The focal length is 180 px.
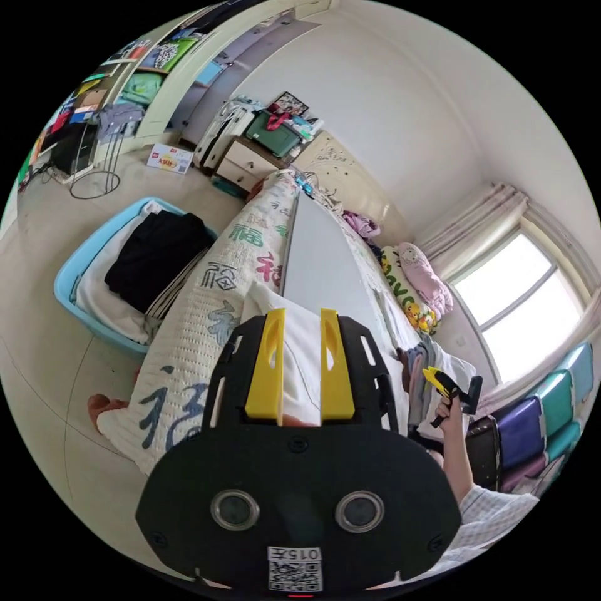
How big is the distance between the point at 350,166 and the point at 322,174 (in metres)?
0.387

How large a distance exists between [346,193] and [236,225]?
2.056 meters

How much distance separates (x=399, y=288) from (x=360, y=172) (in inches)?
61.73

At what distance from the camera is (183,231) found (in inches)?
20.12

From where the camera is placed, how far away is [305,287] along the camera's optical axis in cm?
47.3

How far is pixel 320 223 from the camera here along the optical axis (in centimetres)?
101.1

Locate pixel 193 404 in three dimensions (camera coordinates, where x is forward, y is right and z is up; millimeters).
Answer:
(168, -132, -117)

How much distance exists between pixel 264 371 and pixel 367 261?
1564 mm

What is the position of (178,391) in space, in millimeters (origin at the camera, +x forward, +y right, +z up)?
(167, -152, -103)

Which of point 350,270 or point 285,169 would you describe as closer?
point 350,270

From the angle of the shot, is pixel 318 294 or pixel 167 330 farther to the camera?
pixel 318 294

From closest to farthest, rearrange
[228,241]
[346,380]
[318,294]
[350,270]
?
[346,380]
[228,241]
[318,294]
[350,270]

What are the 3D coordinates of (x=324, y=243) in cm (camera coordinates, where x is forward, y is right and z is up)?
(82.1, 10.3, 30.5)

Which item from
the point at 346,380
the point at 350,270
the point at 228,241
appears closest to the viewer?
the point at 346,380

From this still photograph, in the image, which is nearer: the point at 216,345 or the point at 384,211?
the point at 216,345

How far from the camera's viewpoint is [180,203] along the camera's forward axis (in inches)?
41.04

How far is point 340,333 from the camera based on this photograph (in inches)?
3.91

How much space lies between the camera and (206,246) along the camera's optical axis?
61.5 centimetres

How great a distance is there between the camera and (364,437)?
0.152 feet

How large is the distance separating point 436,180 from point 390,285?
1932 millimetres

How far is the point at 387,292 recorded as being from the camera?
136.1 centimetres

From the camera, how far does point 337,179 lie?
1.834 m

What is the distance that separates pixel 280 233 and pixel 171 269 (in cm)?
39.8
